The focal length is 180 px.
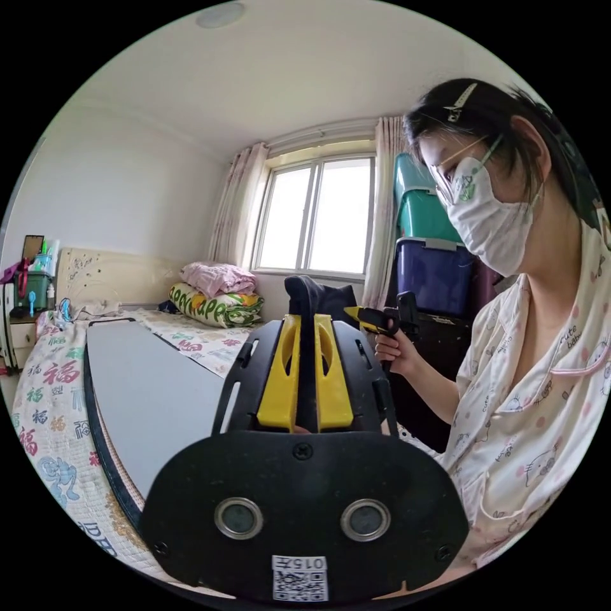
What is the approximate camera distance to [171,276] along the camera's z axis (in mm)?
2309

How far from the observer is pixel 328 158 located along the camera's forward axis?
2.05m

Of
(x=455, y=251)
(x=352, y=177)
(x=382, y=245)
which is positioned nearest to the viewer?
(x=455, y=251)

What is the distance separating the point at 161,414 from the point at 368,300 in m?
1.60

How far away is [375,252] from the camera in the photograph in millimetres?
1509

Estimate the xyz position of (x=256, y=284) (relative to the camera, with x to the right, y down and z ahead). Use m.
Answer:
(-0.699, -0.372, 2.299)

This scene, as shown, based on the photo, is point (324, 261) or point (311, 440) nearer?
point (311, 440)

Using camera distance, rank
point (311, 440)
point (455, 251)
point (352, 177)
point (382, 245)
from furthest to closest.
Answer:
point (352, 177) > point (382, 245) > point (455, 251) > point (311, 440)

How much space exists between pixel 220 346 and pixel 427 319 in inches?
58.08

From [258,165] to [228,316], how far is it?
7.914 feet

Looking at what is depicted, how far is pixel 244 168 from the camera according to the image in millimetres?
2256

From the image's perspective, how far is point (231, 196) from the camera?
2392mm

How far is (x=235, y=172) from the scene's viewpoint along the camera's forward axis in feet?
7.72

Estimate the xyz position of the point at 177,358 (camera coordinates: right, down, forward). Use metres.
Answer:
(-0.780, 0.274, 0.873)

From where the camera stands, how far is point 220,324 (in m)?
1.78

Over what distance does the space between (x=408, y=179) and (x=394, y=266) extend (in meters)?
0.69

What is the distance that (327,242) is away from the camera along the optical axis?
7.425ft

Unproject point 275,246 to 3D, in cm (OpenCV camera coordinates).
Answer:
(-52.3, -101.7, 264.7)

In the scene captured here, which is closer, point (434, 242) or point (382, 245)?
point (434, 242)

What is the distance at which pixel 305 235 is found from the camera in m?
2.36

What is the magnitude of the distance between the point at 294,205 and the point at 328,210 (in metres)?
0.59

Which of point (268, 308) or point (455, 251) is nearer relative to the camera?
point (455, 251)

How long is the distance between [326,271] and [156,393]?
206.6 centimetres
